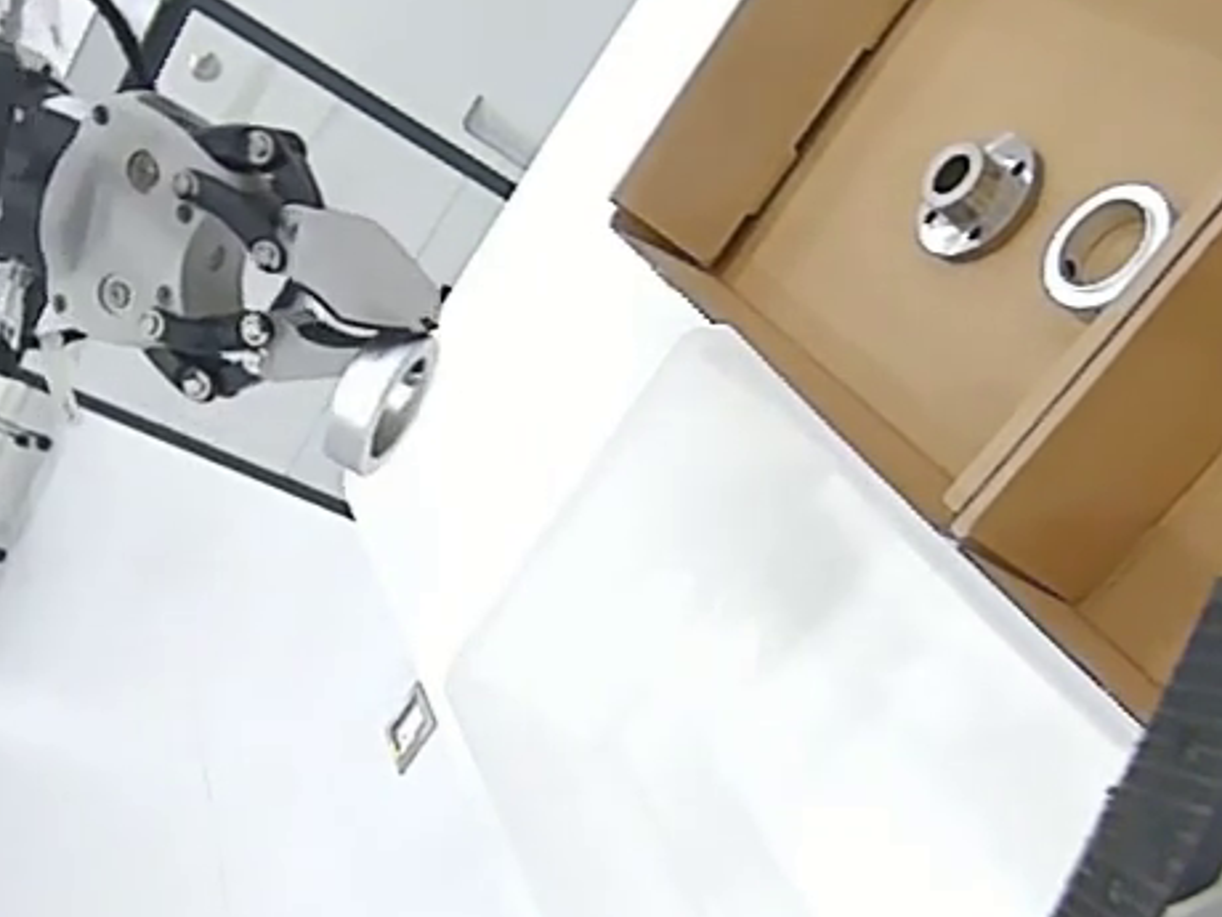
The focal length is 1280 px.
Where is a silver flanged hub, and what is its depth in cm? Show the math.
Position in the image: (981, 184)
Edges: (917, 213), (1040, 182)
Size in the image = √((1040 - 917)² + (213 - 182)²) = 127 px
True size ≈ 5.2 cm
Depth = focal length × true size / size in the image = 1280 × 5.2 / 127 = 52.4 cm
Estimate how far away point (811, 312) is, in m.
0.59
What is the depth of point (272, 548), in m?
3.02
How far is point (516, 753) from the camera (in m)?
0.69
